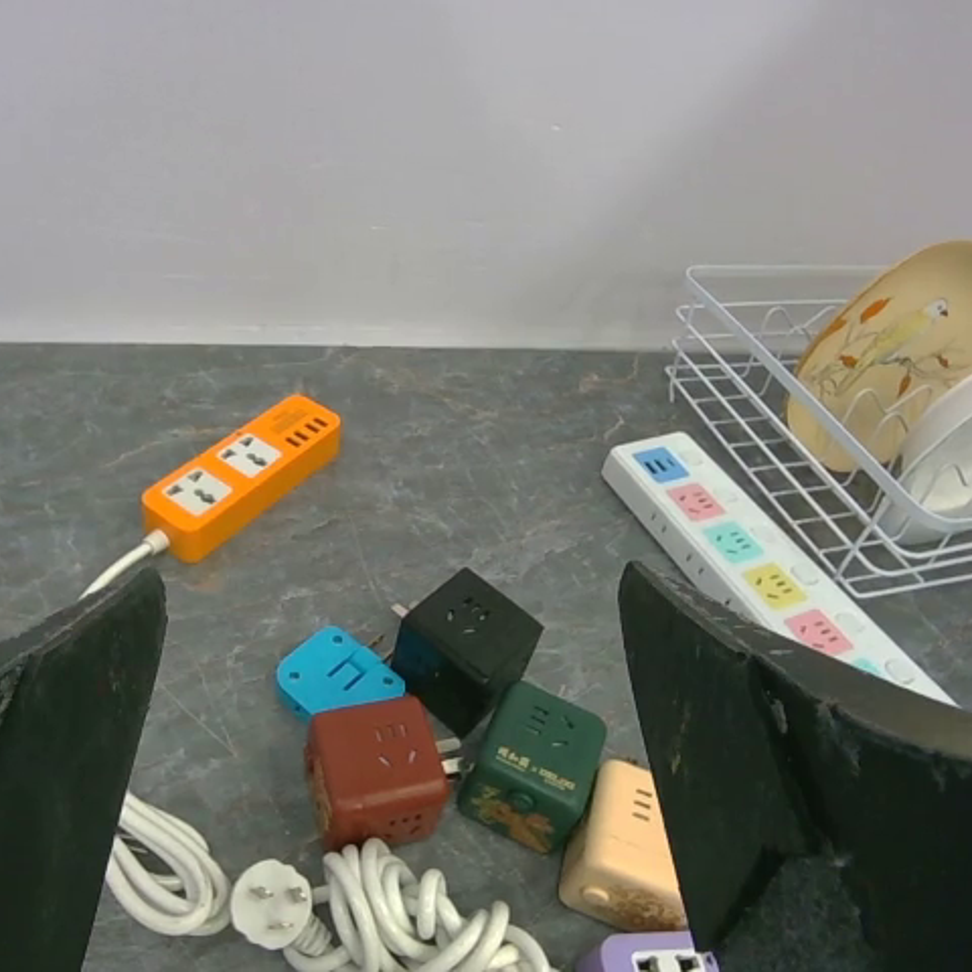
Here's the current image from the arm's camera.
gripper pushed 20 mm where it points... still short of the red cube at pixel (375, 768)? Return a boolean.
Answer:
True
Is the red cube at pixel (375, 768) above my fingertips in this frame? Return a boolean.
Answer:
False
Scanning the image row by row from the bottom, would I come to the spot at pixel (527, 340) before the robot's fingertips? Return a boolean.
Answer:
False
